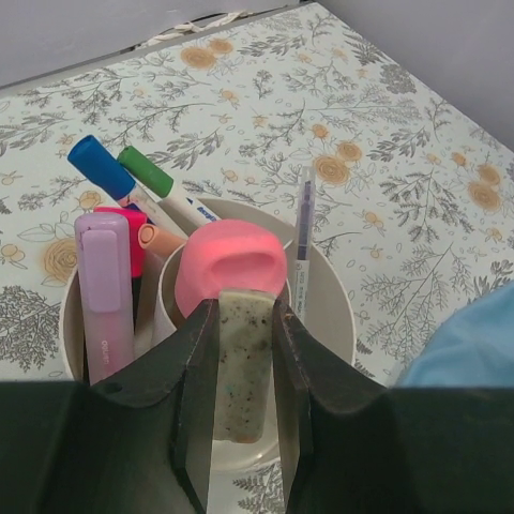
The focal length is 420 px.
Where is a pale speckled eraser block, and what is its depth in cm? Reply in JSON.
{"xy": [243, 374], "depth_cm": 14.5}
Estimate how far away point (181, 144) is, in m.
0.398
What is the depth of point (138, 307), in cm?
21.6
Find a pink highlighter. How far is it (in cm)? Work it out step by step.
Location: (103, 257)
Endpoints: (81, 299), (131, 295)
Size in the image = √((131 - 81)² + (299 - 295)²) = 50 px
True size ≈ 2.2 cm
Depth = focal length · true size / size in the image = 420 · 2.2 / 50 = 18.5 cm
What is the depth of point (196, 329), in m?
0.114
